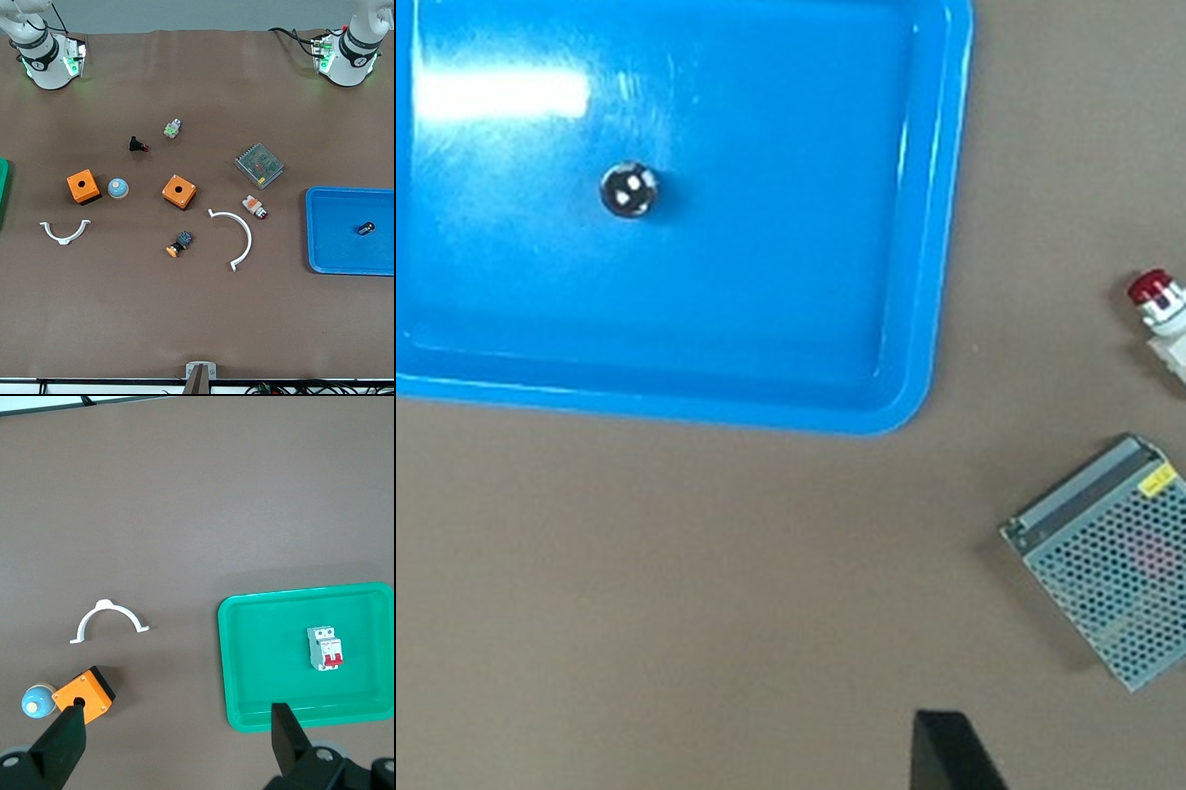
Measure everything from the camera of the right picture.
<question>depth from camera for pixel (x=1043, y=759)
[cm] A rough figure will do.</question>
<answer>That's 69 cm.</answer>
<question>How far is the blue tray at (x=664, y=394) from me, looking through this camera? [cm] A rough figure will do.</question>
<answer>The blue tray at (x=664, y=394) sits about 60 cm away.</answer>
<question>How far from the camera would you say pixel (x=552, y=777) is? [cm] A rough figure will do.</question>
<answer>Depth: 66 cm.</answer>
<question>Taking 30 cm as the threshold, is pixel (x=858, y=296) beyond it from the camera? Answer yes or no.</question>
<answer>Yes.</answer>
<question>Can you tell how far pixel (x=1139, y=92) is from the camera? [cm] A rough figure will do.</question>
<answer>Depth: 61 cm.</answer>
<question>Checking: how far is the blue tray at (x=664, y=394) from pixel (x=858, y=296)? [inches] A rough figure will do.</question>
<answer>My estimate is 5 in.</answer>
